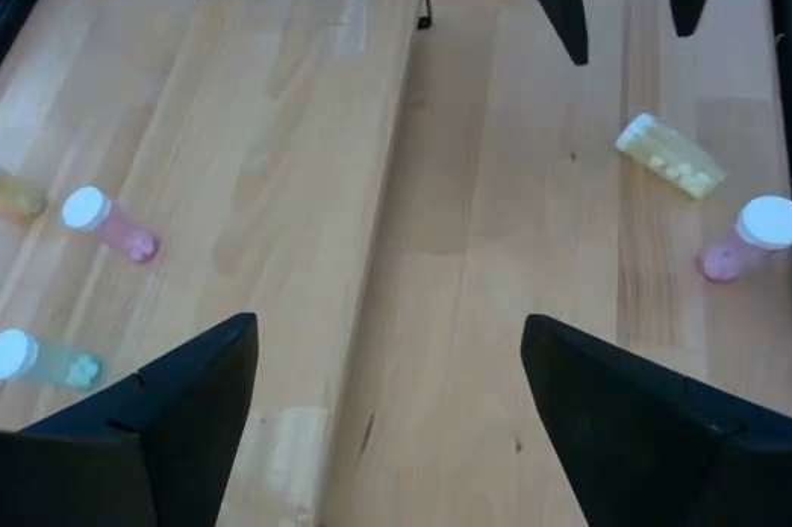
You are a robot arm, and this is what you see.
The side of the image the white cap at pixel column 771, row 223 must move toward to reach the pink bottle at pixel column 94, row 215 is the left.
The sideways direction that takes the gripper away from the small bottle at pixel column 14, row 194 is right.
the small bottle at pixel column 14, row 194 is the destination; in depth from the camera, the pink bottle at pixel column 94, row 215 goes farther
